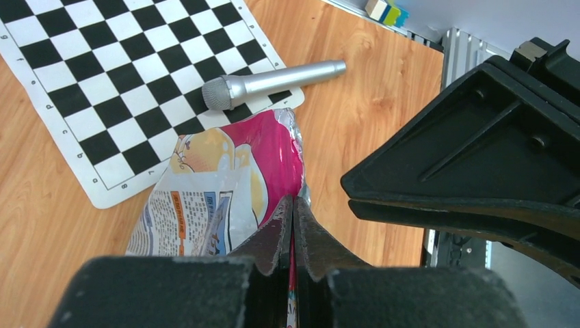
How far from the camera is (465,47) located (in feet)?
1.986

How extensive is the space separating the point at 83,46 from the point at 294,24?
321mm

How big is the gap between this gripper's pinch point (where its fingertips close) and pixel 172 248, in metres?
0.144

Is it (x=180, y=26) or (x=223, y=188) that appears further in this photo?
(x=180, y=26)

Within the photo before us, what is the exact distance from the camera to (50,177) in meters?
0.365

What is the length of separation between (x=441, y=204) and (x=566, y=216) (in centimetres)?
4.0

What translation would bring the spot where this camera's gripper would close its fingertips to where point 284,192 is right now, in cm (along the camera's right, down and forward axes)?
(-0.4, -0.5, -0.8)

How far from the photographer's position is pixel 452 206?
0.123m

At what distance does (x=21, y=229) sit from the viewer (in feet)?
1.136

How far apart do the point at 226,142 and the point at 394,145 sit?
9.1cm

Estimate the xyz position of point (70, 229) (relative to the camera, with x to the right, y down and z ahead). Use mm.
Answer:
(-277, 76, 359)

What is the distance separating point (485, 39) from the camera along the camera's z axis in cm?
62.0

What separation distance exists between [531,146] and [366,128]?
0.391m

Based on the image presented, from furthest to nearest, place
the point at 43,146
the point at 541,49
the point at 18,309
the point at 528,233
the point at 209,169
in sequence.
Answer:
1. the point at 43,146
2. the point at 18,309
3. the point at 209,169
4. the point at 528,233
5. the point at 541,49

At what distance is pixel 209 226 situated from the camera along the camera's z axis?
18.0cm

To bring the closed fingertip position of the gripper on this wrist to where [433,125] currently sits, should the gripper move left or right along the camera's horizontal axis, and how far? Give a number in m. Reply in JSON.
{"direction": "right", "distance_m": 0.066}

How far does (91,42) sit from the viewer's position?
0.410m

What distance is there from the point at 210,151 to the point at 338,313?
6.34 inches

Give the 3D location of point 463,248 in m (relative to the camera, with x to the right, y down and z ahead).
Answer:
(0.287, 0.139, 0.501)

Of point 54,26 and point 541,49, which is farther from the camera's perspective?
point 54,26

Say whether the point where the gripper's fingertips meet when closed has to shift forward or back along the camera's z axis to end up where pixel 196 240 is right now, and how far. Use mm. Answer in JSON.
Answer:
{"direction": "forward", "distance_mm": 58}

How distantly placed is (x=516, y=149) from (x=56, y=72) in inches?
19.92

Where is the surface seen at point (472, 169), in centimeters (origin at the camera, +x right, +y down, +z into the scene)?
(7.5, 0.1, 12.4)

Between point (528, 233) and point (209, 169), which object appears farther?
point (209, 169)

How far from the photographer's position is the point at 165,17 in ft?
1.472

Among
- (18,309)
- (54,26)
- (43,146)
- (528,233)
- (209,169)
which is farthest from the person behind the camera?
(54,26)

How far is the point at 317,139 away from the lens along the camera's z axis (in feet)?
1.560
